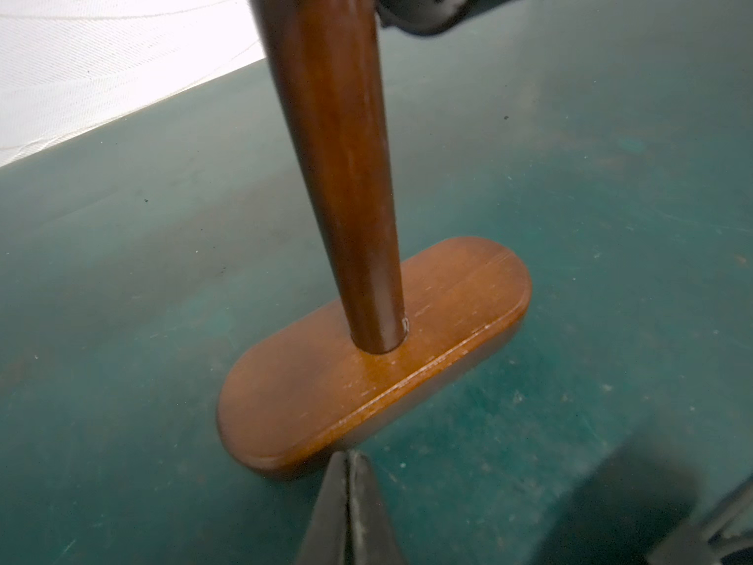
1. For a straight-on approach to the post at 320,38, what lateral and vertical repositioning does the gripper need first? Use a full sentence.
To face the post at 320,38 head-on, the hand should translate 0.2 in left and 3.8 in up.
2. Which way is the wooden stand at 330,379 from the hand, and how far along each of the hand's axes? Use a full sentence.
For the tool tip to get to the wooden stand at 330,379, move it 0.2 in left, 0.5 in up and 0.9 in forward.
